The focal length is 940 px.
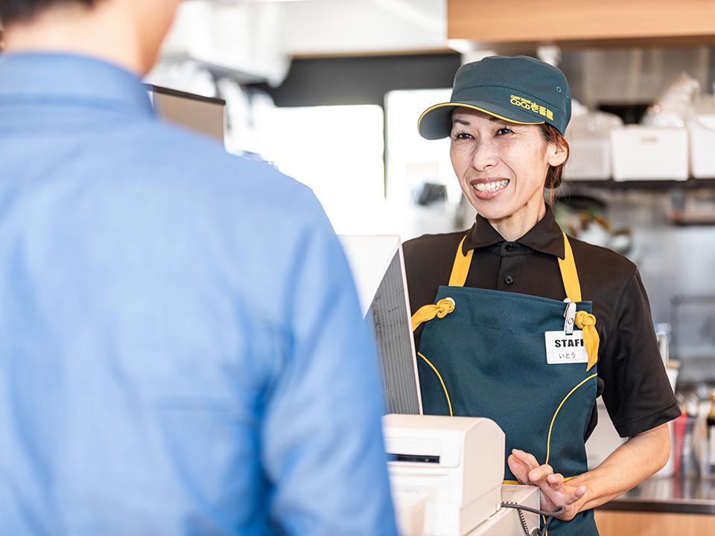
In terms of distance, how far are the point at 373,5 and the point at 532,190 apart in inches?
164

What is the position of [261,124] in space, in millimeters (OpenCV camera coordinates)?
(-619, -928, 6051)

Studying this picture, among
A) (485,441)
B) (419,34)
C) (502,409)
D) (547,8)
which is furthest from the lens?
(419,34)

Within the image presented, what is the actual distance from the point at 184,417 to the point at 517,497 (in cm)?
92

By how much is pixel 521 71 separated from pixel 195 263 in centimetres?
119

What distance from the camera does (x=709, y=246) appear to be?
4.27m

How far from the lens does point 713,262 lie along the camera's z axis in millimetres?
4262

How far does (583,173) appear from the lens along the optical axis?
10.1ft

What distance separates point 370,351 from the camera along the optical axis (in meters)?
0.76

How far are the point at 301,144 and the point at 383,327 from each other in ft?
16.0

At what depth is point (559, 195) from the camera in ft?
7.19

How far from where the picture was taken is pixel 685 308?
4203 mm

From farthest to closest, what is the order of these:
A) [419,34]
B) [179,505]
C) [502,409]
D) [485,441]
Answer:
[419,34], [502,409], [485,441], [179,505]

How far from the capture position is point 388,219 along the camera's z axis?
5.91 metres

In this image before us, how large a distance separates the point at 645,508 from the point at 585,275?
3.74 feet

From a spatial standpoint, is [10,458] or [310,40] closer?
[10,458]

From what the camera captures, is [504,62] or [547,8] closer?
[504,62]

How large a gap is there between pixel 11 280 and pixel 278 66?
17.5ft

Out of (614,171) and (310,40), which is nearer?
(614,171)

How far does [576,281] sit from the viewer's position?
70.9 inches

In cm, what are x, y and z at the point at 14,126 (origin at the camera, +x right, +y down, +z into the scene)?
(-27, -11, 74)

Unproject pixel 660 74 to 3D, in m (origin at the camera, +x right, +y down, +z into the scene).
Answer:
(1.28, -0.82, 3.95)

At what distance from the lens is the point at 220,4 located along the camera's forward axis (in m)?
5.36
